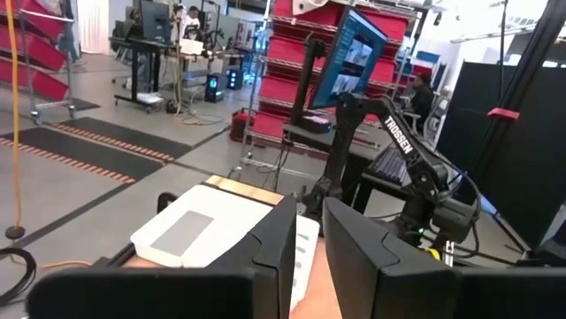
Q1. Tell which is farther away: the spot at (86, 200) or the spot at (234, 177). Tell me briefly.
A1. The spot at (234, 177) is the more distant one.

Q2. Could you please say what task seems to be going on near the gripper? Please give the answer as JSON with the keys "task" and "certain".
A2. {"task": "unclear; the open gripper is near a white object on a work surface", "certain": false}

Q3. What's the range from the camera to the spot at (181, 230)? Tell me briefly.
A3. 0.68 m from the camera.

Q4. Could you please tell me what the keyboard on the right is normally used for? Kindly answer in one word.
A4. Typing

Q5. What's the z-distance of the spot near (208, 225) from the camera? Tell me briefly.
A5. Approximately 0.72 m.

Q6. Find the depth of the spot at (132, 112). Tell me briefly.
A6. About 3.99 m from the camera.

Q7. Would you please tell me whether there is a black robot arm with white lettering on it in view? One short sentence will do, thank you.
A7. Yes, there is a black robot arm with white lettering on it.

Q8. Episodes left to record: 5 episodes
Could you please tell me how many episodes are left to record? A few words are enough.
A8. 5 episodes left

